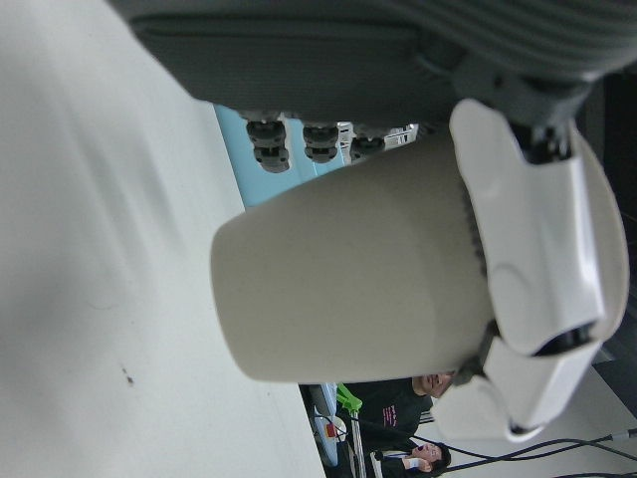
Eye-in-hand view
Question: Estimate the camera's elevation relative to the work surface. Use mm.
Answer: About 123 millimeters

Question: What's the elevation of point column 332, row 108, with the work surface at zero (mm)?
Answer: About 122 millimeters

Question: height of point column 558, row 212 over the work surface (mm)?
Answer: About 153 millimeters

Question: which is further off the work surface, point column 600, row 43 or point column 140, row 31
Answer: Point column 600, row 43

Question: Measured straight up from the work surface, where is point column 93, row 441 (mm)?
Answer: About 0 millimeters

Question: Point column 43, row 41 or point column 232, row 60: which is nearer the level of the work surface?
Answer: Point column 43, row 41

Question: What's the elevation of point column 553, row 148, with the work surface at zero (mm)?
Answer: About 155 millimeters

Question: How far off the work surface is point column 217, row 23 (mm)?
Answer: About 107 millimeters

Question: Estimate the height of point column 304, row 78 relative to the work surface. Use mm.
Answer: About 118 millimeters

